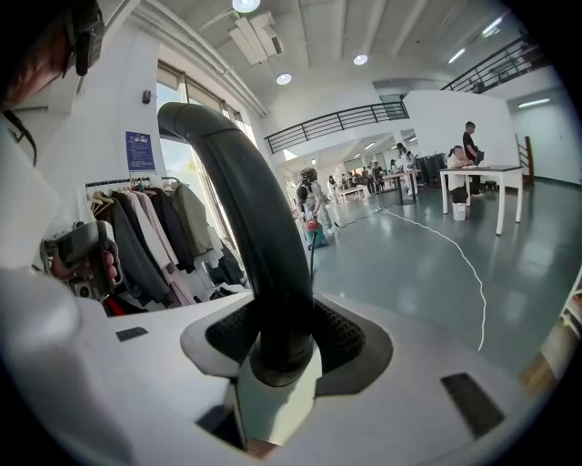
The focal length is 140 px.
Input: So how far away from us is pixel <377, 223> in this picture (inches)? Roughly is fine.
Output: 92
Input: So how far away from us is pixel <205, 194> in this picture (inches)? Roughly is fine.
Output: 83
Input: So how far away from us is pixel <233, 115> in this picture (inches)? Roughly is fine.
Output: 139
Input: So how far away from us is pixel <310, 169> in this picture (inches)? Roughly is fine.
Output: 93
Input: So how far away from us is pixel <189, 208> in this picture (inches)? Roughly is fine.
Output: 38
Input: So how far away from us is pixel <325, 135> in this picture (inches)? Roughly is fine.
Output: 181
